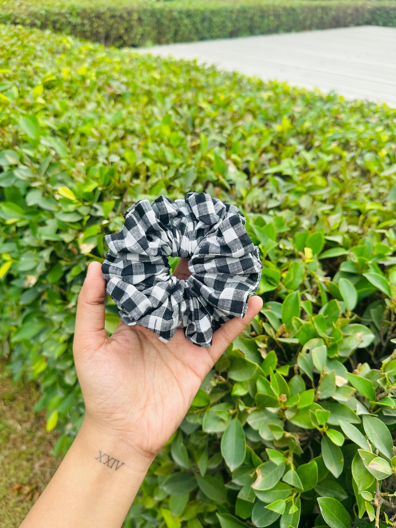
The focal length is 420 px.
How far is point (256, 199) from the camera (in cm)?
69.4
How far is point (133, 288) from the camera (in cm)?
47.4
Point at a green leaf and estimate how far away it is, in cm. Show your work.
Pixel: (233, 444)
Edges: (232, 470), (234, 418)
Span in pixels = sqrt((234 - 232)**2 + (470 - 418)**2) = 52 px
Physical span ~ 5.9 cm
Distance = focal length * physical span / span in pixels = 420 * 5.9 / 52 = 47.7 cm
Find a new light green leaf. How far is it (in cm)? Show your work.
Pixel: (332, 456)
Edges: (324, 436), (339, 476)
Span in pixels = sqrt((339 - 324)**2 + (476 - 436)**2) = 43 px
Physical span ~ 4.5 cm
Distance = focal length * physical span / span in pixels = 420 * 4.5 / 43 = 44.0 cm
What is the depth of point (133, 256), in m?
0.488
